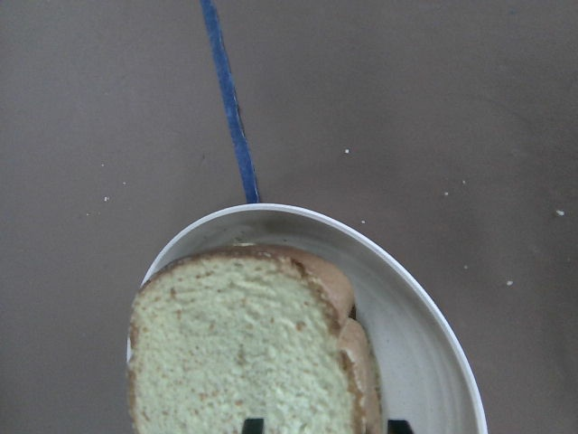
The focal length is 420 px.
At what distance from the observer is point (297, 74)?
22.4cm

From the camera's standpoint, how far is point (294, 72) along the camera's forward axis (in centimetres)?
22.5

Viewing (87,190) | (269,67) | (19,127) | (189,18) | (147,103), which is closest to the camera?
(269,67)

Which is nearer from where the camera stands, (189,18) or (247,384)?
(247,384)

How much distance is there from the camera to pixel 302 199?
0.226 m

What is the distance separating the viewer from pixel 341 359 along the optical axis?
0.524 feet

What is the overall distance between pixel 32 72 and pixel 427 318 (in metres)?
0.356

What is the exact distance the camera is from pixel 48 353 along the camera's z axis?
35.5 centimetres

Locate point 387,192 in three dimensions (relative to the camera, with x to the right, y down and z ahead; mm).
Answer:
(48, -11, 203)

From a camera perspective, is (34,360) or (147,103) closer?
(147,103)

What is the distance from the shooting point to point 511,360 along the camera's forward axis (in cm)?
18.0

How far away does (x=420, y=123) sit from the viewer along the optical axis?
194mm

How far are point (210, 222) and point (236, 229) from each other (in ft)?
0.048

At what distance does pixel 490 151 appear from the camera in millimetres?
181

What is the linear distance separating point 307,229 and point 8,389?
14.06 inches

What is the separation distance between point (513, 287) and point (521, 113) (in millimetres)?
74

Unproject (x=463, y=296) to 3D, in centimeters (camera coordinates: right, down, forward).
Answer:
(7.8, 3.6, 18.9)

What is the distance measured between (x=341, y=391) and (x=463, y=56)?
151 mm

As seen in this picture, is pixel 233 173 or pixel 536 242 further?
pixel 233 173

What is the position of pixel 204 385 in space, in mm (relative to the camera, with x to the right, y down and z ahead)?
(-37, 74, 182)

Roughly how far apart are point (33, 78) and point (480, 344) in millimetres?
377

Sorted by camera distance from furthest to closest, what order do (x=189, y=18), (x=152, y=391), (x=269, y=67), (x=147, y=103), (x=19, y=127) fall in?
(x=19, y=127) > (x=147, y=103) > (x=189, y=18) > (x=269, y=67) > (x=152, y=391)

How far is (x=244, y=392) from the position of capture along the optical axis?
174 mm
